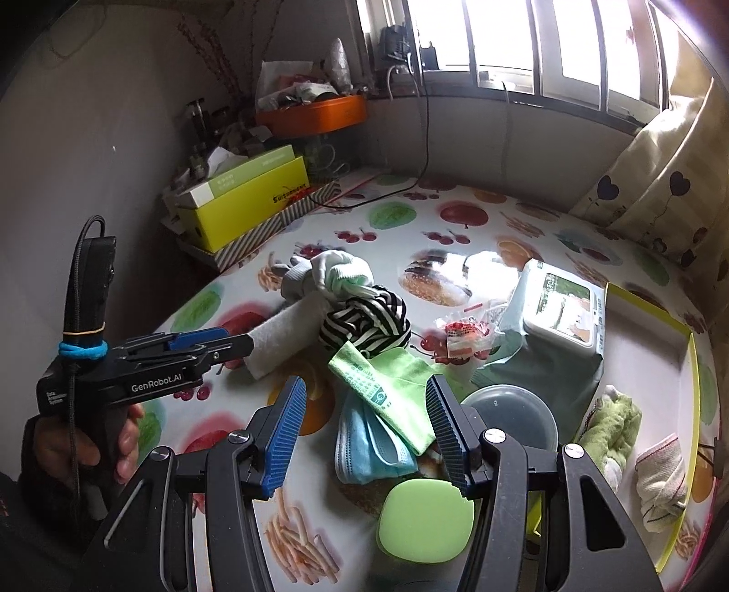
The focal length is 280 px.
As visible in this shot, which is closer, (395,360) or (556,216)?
(395,360)

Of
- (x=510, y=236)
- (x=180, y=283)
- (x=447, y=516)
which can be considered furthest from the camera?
(x=180, y=283)

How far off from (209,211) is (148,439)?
1.275 feet

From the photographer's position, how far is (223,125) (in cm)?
78.2

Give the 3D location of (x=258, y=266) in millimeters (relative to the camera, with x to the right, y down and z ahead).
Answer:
(-161, -66, 402)

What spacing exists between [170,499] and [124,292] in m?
1.198

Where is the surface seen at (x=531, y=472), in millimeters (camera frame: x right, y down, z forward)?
(47, 46, 59)

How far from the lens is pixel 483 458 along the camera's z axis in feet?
0.225

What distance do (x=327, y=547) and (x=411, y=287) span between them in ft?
0.904

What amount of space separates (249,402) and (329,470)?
104 millimetres

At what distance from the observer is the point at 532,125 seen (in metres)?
0.391

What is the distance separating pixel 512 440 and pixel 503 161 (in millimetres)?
605

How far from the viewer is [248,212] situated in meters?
0.497

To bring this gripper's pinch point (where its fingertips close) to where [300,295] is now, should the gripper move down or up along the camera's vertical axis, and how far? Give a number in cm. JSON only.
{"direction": "up", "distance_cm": 5.1}

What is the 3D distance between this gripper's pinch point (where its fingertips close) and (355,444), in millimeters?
76

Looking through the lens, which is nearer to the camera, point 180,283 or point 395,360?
point 395,360

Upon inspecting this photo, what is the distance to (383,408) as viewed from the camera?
189 millimetres

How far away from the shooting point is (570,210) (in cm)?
42.6

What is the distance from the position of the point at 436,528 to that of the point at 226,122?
1193 mm

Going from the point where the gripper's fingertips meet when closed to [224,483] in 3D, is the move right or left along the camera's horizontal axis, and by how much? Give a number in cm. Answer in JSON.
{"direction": "left", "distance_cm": 3.7}

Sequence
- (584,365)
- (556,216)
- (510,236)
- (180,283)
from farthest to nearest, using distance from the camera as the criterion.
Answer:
(180,283) > (556,216) > (510,236) > (584,365)

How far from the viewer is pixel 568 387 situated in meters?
0.155

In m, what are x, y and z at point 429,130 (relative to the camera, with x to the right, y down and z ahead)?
(0.151, -0.411, 0.537)

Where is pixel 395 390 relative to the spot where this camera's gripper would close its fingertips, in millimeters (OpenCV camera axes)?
(25, 31, 97)

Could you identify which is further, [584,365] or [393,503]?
[584,365]

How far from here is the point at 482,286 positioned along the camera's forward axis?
307mm

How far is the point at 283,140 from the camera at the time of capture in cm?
60.0
